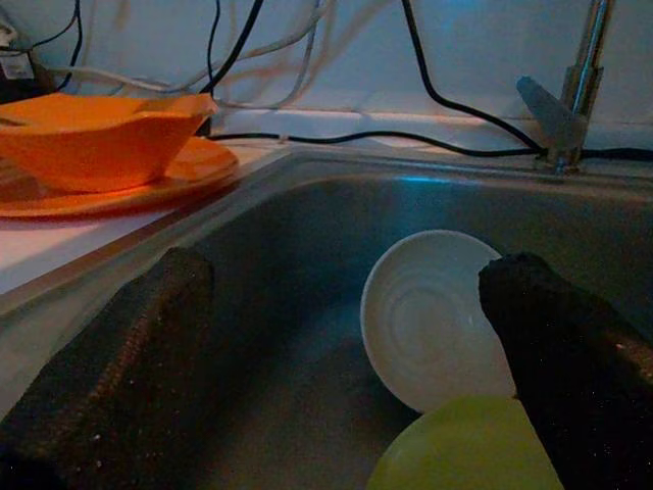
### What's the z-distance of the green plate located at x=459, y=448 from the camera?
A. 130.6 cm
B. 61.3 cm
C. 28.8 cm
C

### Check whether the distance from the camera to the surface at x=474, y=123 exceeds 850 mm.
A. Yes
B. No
B

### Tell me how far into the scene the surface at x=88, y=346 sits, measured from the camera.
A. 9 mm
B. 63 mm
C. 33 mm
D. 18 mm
B

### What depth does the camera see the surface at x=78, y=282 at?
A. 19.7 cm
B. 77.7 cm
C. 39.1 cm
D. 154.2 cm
A

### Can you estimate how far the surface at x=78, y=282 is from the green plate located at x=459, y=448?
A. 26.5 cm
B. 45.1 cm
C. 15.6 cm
A

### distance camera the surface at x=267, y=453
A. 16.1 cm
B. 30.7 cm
B

